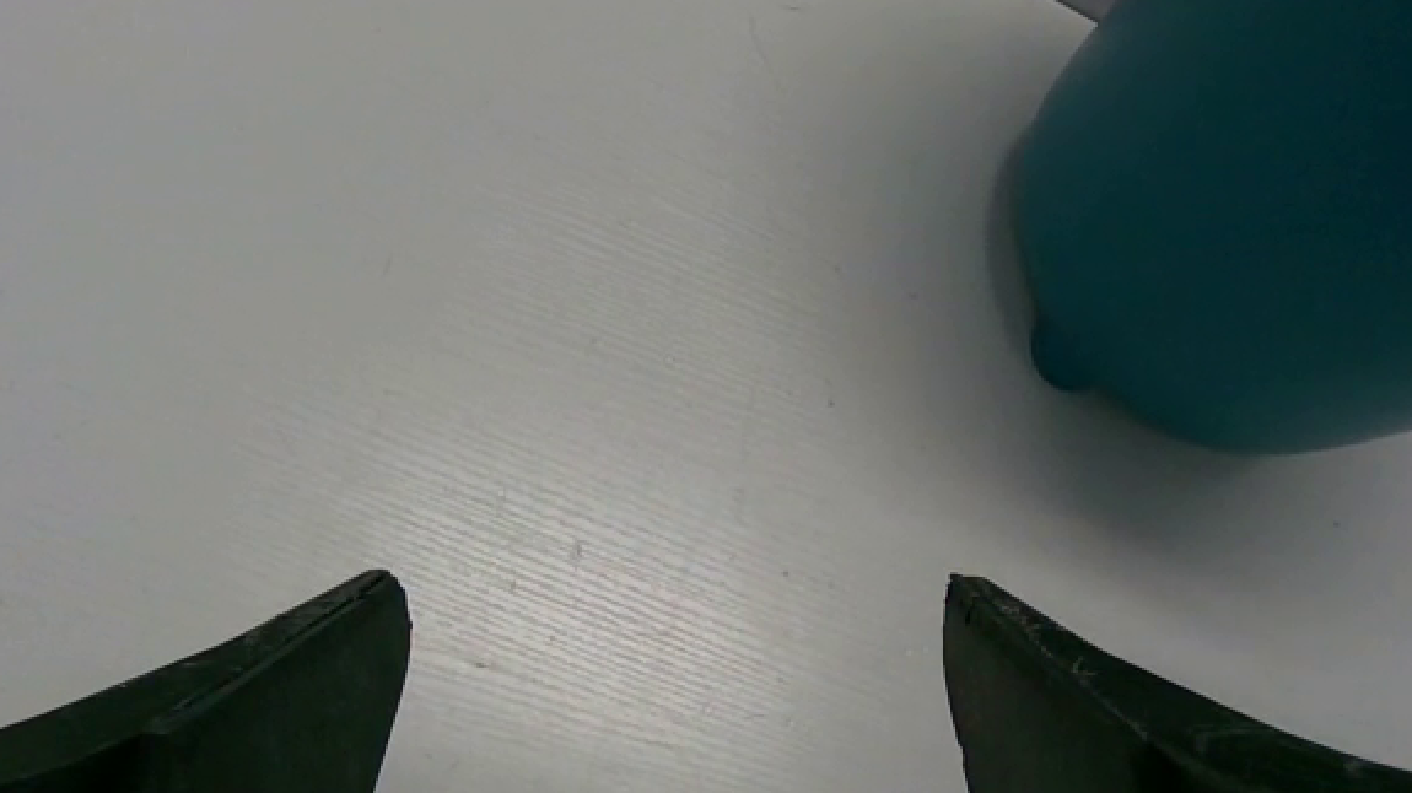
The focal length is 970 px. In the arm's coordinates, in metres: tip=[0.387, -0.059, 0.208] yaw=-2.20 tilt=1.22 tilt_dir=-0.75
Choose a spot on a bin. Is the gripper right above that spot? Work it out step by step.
Bin: at (1290, 160)
Where the gripper would land: (513, 708)
Error right in the picture ≈ 0.192 m
Error up in the picture ≈ 0.147 m
Picture right, in the arm's axes = (cos(yaw), sin(yaw)) = (cos(-2.20), sin(-2.20)) = (-0.589, -0.808)
Picture up, in the arm's axes = (-sin(yaw), cos(yaw)) = (0.808, -0.589)
Move = error right × picture right + error up × picture up = 0.192 × (-0.589, -0.808) + 0.147 × (0.808, -0.589) = (0.006, -0.242) m
New position = tip + move = (0.387, -0.059) + (0.006, -0.242) = (0.393, -0.301) m
Length of the move = √(0.006² + (-0.242)²) = 0.242 m
Lined up (within 0.02 m)? 0.242 ≥ 0.02, so no
